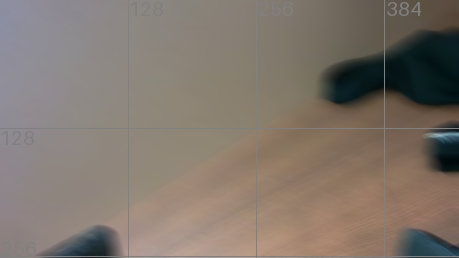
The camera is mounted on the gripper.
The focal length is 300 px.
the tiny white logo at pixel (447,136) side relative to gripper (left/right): Right
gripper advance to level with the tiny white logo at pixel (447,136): 21 cm
